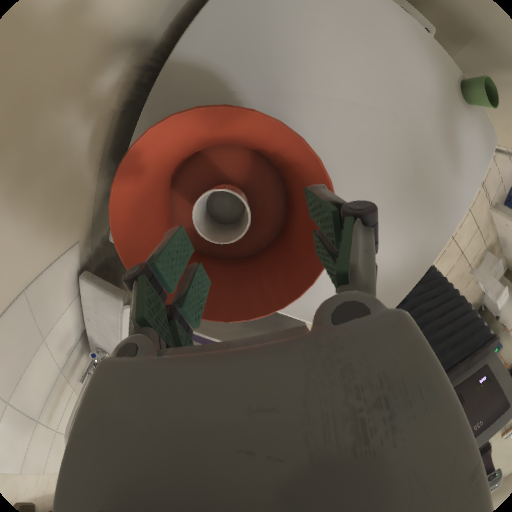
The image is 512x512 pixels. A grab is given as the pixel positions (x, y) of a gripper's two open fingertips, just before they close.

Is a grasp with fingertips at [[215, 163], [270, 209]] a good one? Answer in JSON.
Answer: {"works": false, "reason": "slips"}

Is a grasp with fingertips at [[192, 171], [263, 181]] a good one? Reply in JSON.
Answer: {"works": false, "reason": "slips"}

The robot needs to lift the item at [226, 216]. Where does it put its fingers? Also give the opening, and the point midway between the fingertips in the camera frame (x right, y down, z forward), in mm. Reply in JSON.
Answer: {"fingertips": [[196, 192], [255, 217]], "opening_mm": 87, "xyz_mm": [-39, -68, 270]}

